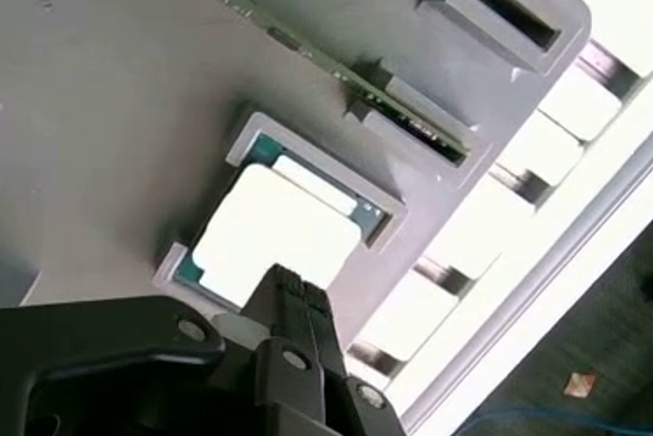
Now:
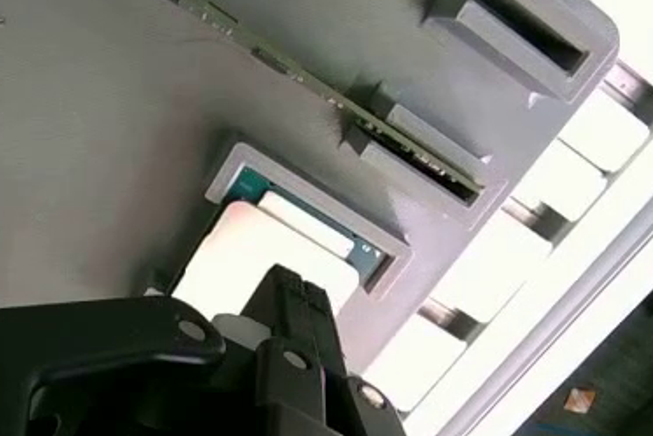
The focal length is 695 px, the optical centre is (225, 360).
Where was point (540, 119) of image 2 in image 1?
[521, 92]
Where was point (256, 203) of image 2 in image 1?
[270, 166]
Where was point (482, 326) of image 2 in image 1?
[472, 282]
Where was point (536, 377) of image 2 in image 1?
[522, 329]
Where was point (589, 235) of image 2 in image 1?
[568, 198]
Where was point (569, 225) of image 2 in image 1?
[550, 189]
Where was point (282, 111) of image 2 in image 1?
[294, 84]
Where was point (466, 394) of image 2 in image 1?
[458, 345]
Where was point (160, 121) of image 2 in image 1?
[186, 94]
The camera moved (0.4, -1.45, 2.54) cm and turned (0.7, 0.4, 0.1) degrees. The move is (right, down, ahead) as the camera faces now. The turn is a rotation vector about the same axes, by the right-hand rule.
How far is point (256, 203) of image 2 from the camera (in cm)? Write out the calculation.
Match in image 1: (270, 166)
Lens distortion: small
Without the rotation = (270, 166) rotated by (-0.7, -0.4, -0.1) degrees = (265, 175)
Disparity in y = 175 - 203 = -28 px
Pixels from centre = 175 - 360 = -185 px
Depth = (focal length * move down - pixels from centre * move ahead) / disparity = (695 * (-1.45) - (-185) * 2.54) / (-28) = (-1007.75 - (-469.9)) / (-28) = -537.85 / (-28) = 19.2 cm
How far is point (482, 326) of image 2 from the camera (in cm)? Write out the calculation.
Match in image 1: (472, 282)
Lens distortion: small
Without the rotation = (472, 282) rotated by (-0.7, -0.4, -0.1) degrees = (466, 290)
Disparity in y = 290 - 326 = -36 px
Pixels from centre = 290 - 360 = -70 px
Depth = (focal length * move down - pixels from centre * move ahead) / disparity = (695 * (-1.45) - (-70) * 2.54) / (-36) = (-1007.75 - (-177.8)) / (-36) = -829.95 / (-36) = 23.1 cm
